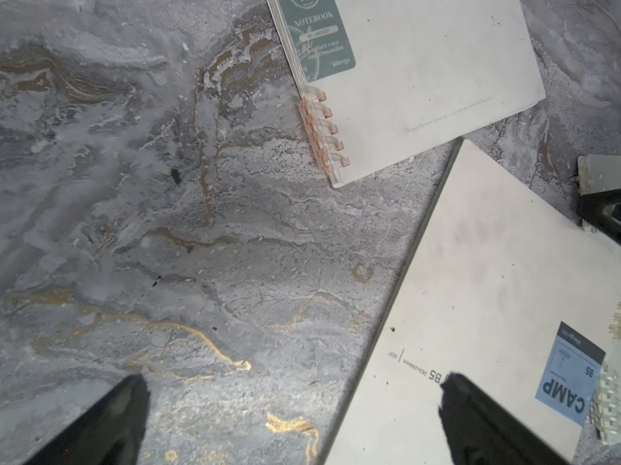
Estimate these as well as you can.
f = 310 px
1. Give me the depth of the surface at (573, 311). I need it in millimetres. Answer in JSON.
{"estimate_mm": 254}
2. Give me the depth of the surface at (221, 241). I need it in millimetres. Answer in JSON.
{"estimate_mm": 167}
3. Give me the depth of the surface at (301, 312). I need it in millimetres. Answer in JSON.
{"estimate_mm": 183}
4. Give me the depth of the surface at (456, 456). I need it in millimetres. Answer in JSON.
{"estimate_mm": 93}
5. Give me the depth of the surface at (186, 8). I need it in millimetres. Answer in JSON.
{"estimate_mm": 160}
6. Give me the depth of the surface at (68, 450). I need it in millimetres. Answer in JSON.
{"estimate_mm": 66}
